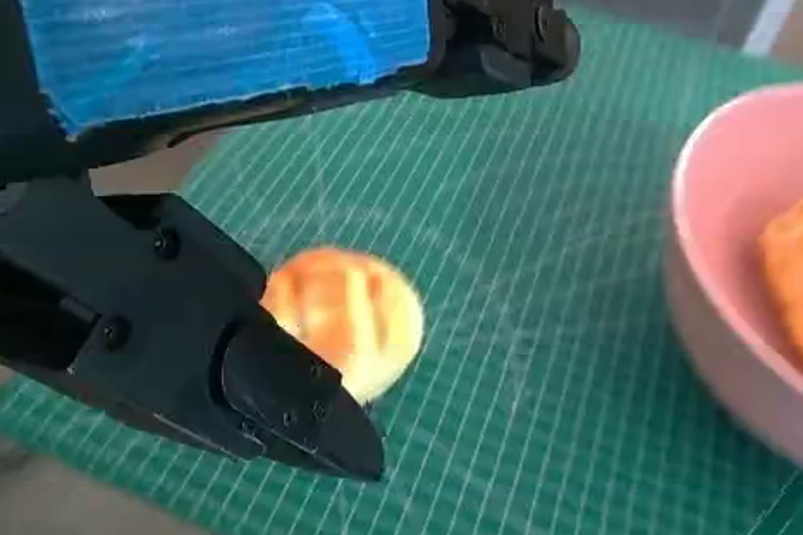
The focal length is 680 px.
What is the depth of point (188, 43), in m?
0.062
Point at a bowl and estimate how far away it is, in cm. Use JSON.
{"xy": [781, 145], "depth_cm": 34.2}
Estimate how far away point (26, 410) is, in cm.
28.6
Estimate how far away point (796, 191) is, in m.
0.355
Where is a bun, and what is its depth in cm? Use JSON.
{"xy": [341, 301], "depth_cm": 28.0}
